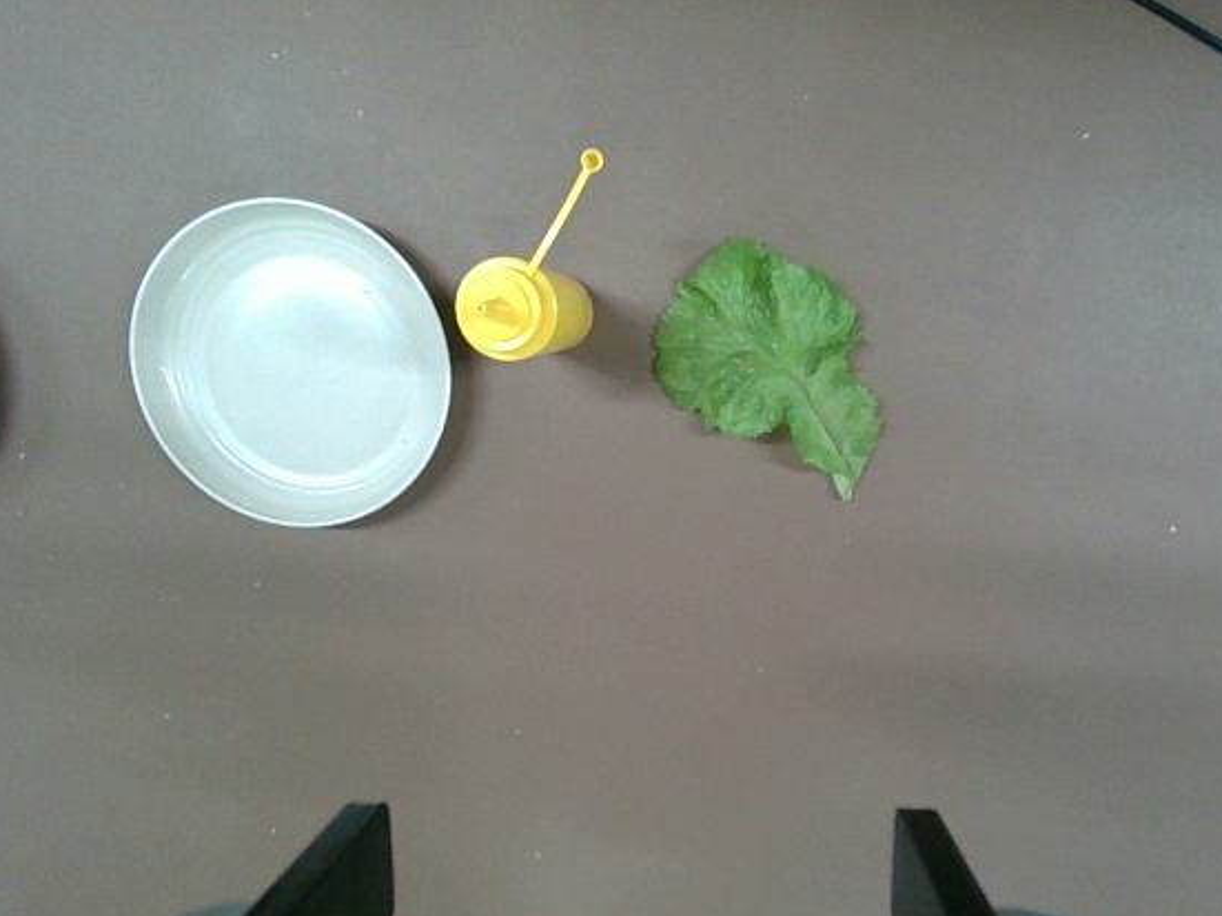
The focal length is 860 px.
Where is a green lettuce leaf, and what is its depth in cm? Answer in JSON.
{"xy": [757, 333], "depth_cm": 51.7}
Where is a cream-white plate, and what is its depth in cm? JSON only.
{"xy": [289, 355], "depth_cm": 53.7}
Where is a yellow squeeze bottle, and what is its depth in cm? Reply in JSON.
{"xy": [520, 311], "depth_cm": 38.5}
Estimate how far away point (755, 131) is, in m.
0.508
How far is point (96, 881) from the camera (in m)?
0.630
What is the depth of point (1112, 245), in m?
0.516
